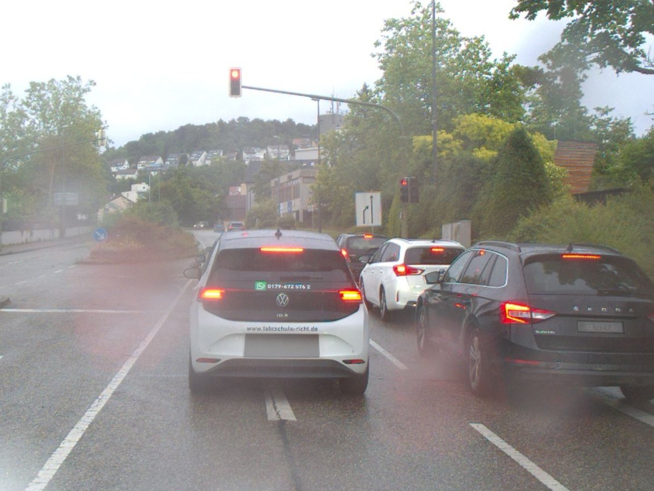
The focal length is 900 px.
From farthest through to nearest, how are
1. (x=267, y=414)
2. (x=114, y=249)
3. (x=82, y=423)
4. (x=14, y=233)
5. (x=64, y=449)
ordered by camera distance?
(x=14, y=233) → (x=114, y=249) → (x=267, y=414) → (x=82, y=423) → (x=64, y=449)

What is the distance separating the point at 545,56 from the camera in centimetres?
1893

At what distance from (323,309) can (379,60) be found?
177ft

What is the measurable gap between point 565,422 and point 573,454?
0.89ft

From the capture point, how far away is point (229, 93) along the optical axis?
103 ft

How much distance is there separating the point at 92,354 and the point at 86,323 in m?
3.59

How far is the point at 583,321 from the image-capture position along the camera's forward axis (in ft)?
26.2

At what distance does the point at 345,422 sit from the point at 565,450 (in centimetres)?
195

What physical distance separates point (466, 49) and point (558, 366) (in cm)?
5407

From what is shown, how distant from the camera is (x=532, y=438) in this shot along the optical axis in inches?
293

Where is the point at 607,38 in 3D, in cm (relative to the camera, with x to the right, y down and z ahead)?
(533, -376, 1770)

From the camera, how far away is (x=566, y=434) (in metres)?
7.76

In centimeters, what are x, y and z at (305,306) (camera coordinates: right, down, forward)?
(-20, 53, 833)

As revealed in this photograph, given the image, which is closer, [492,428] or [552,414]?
[492,428]

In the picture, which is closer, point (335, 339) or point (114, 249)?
point (335, 339)

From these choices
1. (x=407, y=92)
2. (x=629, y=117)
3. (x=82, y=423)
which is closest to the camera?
(x=82, y=423)

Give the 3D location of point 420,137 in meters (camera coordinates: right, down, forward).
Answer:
(5.43, -6.02, 53.38)

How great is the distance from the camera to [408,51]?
193ft

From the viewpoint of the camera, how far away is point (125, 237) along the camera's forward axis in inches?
1541

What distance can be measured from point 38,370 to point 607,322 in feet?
19.8

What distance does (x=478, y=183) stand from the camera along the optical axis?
31.3 metres

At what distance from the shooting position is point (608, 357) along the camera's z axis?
8095 millimetres

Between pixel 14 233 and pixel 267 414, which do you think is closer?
pixel 267 414
